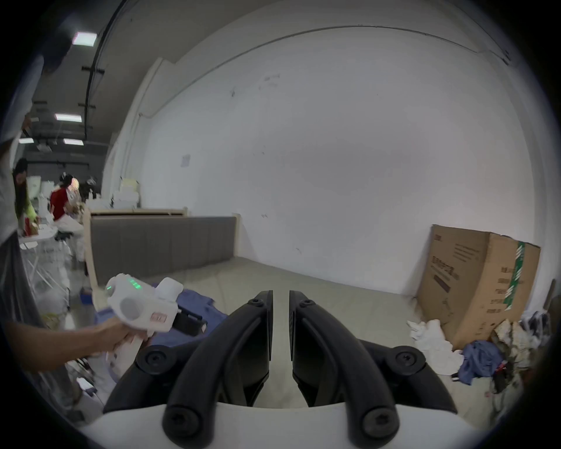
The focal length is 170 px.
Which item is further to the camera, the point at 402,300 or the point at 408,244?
the point at 408,244

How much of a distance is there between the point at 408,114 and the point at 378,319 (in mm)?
1317

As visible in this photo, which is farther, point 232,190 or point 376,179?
point 232,190

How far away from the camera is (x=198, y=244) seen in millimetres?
1076

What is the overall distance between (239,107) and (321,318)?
195.8 centimetres

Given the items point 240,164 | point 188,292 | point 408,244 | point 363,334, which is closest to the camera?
point 363,334

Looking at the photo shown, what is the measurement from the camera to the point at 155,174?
2.46 m

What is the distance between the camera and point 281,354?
425mm

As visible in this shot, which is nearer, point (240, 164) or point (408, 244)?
point (408, 244)

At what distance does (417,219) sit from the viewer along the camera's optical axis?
827 mm

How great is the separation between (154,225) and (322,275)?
3.748 ft

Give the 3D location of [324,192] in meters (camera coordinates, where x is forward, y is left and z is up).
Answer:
(1.116, -0.308, 0.227)

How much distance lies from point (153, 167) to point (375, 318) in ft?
12.54

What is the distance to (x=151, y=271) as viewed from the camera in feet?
2.50

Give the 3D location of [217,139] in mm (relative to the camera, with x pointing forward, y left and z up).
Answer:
(1596, 691, 939)

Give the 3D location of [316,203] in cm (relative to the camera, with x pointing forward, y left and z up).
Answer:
(114.7, -25.2, 15.5)

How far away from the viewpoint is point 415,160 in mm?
800

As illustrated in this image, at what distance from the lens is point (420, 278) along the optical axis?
81.3 centimetres

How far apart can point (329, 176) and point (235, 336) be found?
1.16 meters

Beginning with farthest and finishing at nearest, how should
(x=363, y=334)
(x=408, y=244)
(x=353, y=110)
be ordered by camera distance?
(x=353, y=110), (x=408, y=244), (x=363, y=334)

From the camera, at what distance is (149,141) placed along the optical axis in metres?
2.80

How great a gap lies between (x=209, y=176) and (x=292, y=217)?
1.08 meters

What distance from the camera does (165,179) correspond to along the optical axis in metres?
2.21
